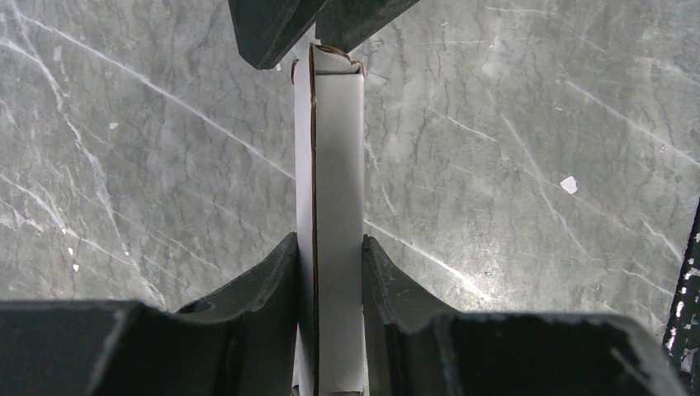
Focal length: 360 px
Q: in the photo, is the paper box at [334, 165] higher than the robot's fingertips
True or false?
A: True
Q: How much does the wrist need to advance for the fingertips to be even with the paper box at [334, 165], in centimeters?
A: 0.9 cm
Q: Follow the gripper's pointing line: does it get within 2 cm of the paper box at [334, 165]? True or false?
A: False
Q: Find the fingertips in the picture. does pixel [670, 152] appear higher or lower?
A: Higher
